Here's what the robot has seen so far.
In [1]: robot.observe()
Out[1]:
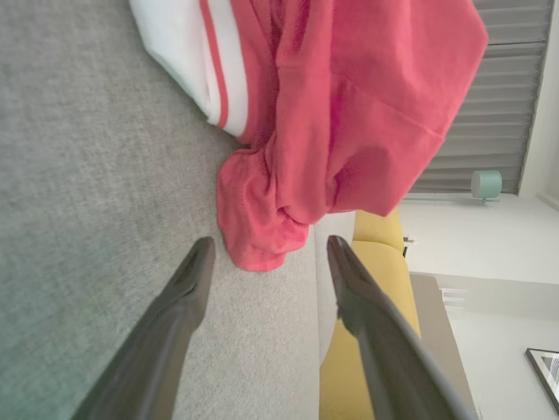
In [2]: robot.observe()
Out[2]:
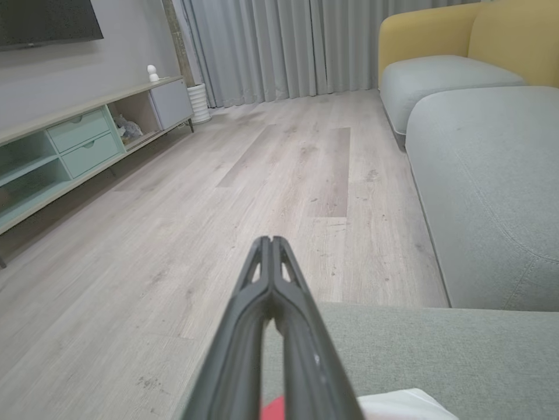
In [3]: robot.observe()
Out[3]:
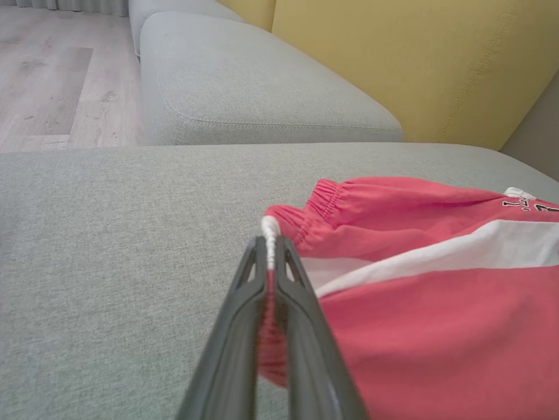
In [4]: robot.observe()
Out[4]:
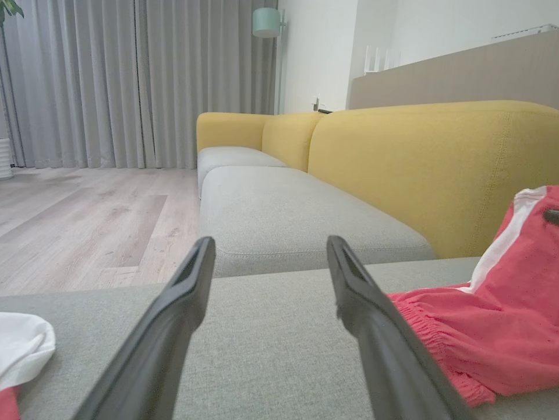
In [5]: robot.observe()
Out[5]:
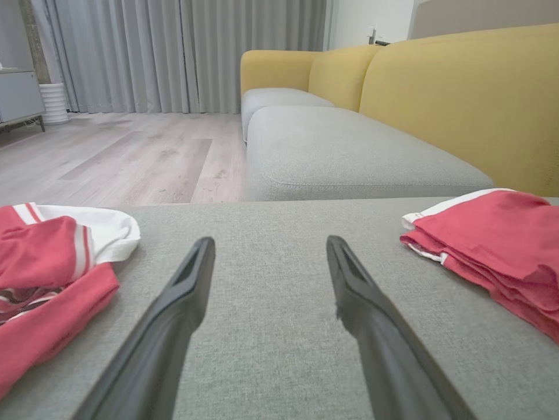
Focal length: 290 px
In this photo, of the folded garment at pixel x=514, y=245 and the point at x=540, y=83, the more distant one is the point at x=540, y=83.
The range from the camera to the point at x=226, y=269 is 24.8 centimetres.
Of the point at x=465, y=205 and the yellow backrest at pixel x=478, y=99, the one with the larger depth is the yellow backrest at pixel x=478, y=99.
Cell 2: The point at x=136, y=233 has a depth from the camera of 129.9 centimetres.
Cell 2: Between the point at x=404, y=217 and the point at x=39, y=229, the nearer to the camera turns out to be the point at x=404, y=217.
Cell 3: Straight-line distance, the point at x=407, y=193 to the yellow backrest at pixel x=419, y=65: 65.4 centimetres.
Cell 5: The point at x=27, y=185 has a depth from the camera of 132.5 centimetres.
